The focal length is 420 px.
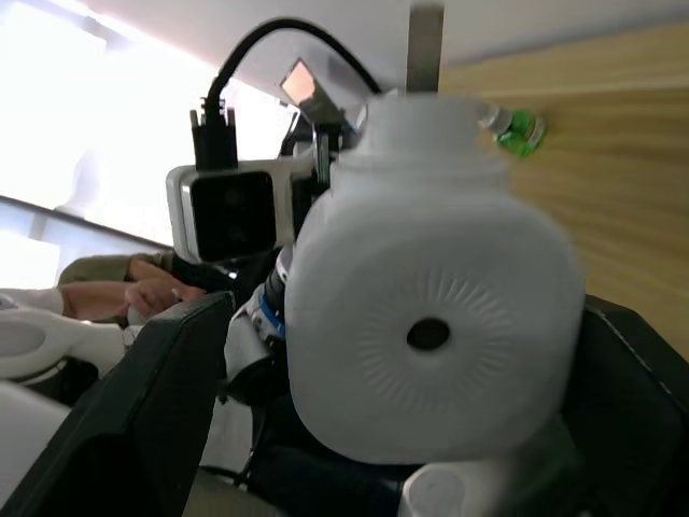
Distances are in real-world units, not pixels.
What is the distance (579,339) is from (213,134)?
0.158 m

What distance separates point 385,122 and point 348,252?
2.8 cm

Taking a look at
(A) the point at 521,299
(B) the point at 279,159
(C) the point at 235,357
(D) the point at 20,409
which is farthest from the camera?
(C) the point at 235,357

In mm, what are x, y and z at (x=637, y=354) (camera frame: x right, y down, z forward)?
(46, 16, 66)

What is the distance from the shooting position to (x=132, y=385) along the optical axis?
0.061 m

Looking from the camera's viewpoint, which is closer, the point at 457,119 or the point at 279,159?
the point at 457,119

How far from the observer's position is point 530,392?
0.084 metres

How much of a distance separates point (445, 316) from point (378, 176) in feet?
0.098

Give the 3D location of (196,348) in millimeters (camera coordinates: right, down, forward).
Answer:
(-28, 17, 77)

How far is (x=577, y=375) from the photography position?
0.084 metres

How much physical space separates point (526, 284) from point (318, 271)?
0.127 feet

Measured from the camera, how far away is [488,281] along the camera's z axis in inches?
3.01

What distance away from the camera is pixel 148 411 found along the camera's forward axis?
0.059 meters

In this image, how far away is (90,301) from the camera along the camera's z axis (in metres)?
0.919

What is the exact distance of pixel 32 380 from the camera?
11.31 inches

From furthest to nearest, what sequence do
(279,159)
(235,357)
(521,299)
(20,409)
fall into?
(235,357) > (20,409) > (279,159) > (521,299)

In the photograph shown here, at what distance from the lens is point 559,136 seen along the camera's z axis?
39.7cm

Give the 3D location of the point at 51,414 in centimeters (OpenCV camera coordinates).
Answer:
(-18.3, 9.8, 25.5)

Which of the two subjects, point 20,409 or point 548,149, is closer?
point 20,409

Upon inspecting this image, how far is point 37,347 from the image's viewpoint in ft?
0.971

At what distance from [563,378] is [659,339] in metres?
0.020

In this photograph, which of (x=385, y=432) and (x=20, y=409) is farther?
(x=20, y=409)

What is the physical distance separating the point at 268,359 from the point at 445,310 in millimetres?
291
